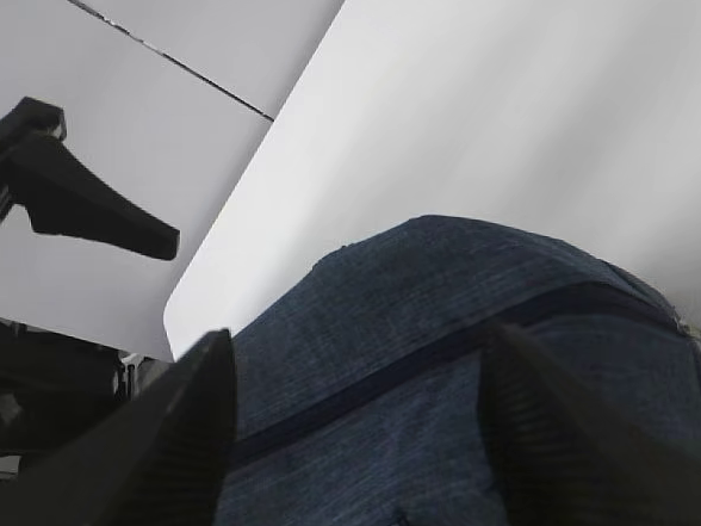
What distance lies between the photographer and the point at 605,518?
66 millimetres

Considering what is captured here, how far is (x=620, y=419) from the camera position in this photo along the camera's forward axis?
0.08 m

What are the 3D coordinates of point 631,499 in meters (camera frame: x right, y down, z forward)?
(0.031, 0.026, 0.064)

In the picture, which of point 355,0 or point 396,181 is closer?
point 396,181

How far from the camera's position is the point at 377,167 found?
57.0cm

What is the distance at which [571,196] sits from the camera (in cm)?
38.2

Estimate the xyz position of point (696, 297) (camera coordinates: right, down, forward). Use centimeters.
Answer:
(17.8, 1.8, 30.1)

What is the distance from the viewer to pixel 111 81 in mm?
704

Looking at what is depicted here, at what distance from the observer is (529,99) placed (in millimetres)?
442

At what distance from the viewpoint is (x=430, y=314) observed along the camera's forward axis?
0.635 ft

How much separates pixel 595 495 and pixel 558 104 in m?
0.40

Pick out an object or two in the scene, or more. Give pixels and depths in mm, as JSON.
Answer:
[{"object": "lunch bag", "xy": [458, 292], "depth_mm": 191}]

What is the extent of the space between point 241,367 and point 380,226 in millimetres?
316

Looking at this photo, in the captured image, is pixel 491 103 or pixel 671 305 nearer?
pixel 671 305

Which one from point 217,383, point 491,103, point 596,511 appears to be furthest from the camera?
point 491,103

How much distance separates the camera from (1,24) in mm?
636

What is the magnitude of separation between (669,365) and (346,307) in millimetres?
105

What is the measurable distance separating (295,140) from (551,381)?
67.3cm
